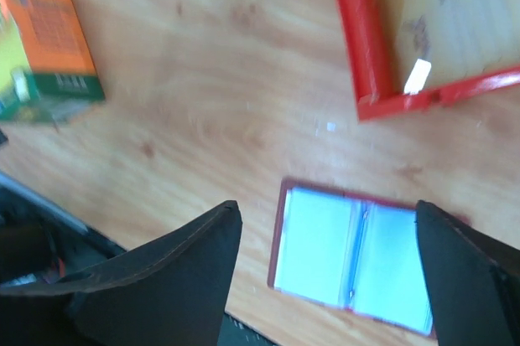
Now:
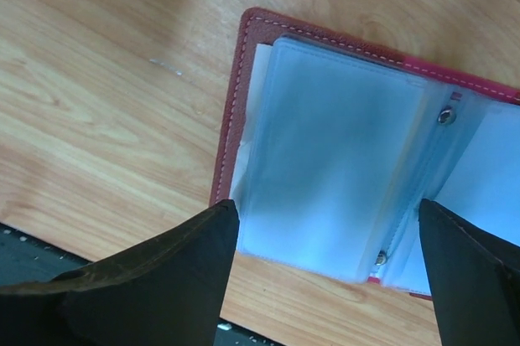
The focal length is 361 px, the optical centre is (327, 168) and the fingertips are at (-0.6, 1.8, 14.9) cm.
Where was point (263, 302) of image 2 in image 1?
[298, 330]
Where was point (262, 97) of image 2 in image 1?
[289, 212]
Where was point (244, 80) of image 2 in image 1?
[282, 206]
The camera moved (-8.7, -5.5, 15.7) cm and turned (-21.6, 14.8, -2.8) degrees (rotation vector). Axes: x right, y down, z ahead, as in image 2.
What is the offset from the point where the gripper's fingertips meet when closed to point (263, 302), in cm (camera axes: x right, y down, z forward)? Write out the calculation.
Same point in image 1: (298, 330)
Lens distortion: small
With the camera's turn undone = (298, 330) rotated by (21.6, -14.8, 2.8) degrees = (202, 184)
Parallax in y = 184 - 302 = -118 px
Pixels from centre = 184 - 168 = 16 px
Depth = (focal length * move down - pixels from centre * move ahead) / parallax = (361 * (-5.5) - 16 * 15.7) / (-118) = (-1985.5 - 251.2) / (-118) = -2236.7 / (-118) = 19.0 cm
Right of the camera = (x - centre x) * depth / focal length = (263 - 327) * 19.0 / 361 = -3.4 cm
Down from the camera = (y - centre y) * depth / focal length = (302 - 168) * 19.0 / 361 = 7.1 cm
From the fingertips = (right, down, depth) - fingertips = (-3.4, 7.1, 19.0) - (-0.6, 1.8, 14.9) = (-2.8, 5.3, 4.1) cm
If I closed now, would that point be between the fingertips? no
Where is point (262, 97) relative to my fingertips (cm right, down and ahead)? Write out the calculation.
Same point in image 1: (289, 212)
Lens distortion: small
With the camera's turn undone = (289, 212) rotated by (21.6, -14.8, 2.8) degrees = (187, 67)
Parallax in x = 187 - 262 = -75 px
Pixels from centre = 187 - 327 = -140 px
Depth = (focal length * move right - pixels from centre * move ahead) / parallax = (361 * (-8.7) - (-140) * 15.7) / (-75) = (-3140.7 - (-2198)) / (-75) = -942.7 / (-75) = 12.6 cm
Right of the camera = (x - centre x) * depth / focal length = (262 - 327) * 12.6 / 361 = -2.3 cm
Down from the camera = (y - centre y) * depth / focal length = (97 - 168) * 12.6 / 361 = -2.5 cm
From the fingertips = (right, down, depth) - fingertips = (-2.3, -2.5, 12.6) - (-0.6, 1.8, 14.9) = (-1.7, -4.3, -2.3) cm
If I closed now, would that point be between the fingertips? no
